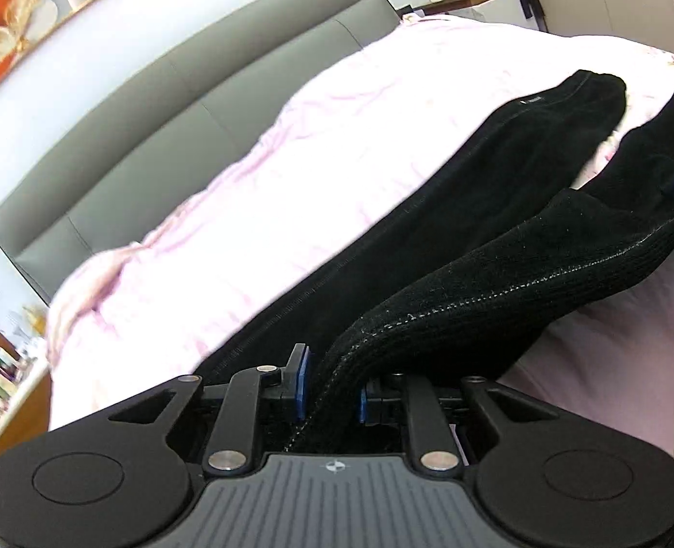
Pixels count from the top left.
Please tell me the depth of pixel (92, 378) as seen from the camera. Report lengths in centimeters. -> About 58.8 cm
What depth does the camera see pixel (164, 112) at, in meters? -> About 1.114 m
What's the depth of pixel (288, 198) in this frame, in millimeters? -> About 725 mm
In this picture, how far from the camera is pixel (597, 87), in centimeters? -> About 46.9 cm
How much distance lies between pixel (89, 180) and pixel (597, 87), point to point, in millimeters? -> About 1542 mm
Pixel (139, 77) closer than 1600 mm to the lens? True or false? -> True
